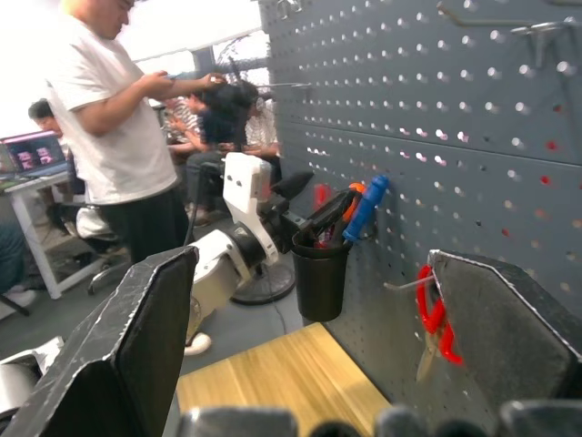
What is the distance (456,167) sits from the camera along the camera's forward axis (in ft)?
1.026

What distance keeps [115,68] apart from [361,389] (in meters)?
1.075

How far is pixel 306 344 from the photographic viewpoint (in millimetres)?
656

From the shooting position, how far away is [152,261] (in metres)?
0.085

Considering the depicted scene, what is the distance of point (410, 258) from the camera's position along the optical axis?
0.406 meters

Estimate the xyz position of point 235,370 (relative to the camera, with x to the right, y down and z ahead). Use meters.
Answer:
(-0.089, 0.261, 0.613)

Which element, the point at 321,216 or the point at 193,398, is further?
the point at 193,398

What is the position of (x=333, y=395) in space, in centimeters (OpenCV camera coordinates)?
(6.8, 26.7, 54.0)

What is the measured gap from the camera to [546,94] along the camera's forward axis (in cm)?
23.1

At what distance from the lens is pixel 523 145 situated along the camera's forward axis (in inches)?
9.93

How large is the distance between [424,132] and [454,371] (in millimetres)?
256

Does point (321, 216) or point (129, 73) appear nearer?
point (321, 216)

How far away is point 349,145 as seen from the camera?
1.512ft

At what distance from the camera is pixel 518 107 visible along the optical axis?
0.249m

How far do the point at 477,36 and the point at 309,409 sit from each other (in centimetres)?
49.8

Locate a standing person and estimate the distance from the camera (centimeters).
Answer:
(110, 137), 106.8 centimeters

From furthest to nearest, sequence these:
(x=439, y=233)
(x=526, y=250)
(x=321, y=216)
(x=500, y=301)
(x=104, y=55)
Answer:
1. (x=104, y=55)
2. (x=321, y=216)
3. (x=439, y=233)
4. (x=526, y=250)
5. (x=500, y=301)

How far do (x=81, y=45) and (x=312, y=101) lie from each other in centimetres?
83.4
